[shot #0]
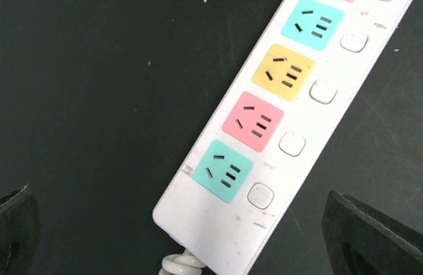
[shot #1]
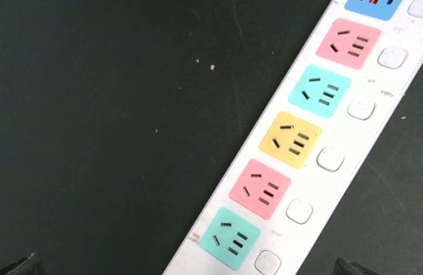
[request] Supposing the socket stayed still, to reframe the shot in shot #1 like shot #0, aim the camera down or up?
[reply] down
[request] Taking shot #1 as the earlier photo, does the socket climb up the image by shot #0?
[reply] yes
